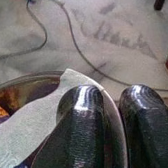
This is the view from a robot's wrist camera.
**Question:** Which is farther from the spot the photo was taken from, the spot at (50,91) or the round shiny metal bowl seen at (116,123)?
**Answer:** the spot at (50,91)

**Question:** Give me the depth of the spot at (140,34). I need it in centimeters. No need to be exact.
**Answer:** 135 centimetres

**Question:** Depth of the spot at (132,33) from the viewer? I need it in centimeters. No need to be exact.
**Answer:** 135 centimetres

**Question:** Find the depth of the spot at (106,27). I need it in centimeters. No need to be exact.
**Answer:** 136 centimetres

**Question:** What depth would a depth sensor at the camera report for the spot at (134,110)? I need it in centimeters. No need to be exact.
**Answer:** 8 centimetres

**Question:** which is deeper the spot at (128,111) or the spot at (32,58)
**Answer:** the spot at (32,58)

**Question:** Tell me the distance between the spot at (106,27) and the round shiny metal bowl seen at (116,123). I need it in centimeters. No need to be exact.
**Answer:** 130 centimetres

